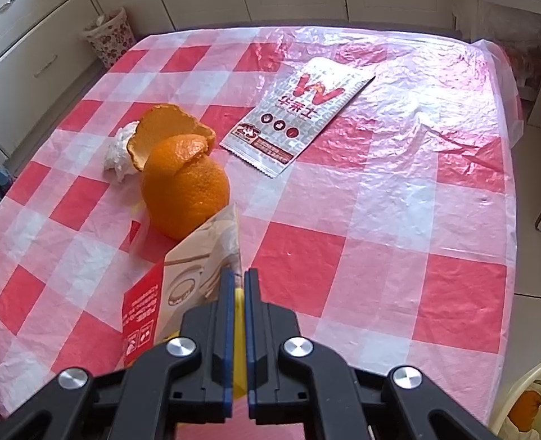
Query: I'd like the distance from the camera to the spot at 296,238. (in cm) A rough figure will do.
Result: That's 23 cm.
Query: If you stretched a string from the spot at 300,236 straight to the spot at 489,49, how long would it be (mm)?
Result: My estimate is 389 mm.
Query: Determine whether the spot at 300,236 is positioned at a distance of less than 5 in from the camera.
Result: nope
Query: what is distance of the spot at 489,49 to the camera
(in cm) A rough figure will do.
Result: That's 36 cm.
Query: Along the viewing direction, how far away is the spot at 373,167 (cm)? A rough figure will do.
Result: Roughly 25 cm.
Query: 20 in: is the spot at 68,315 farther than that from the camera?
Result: nope
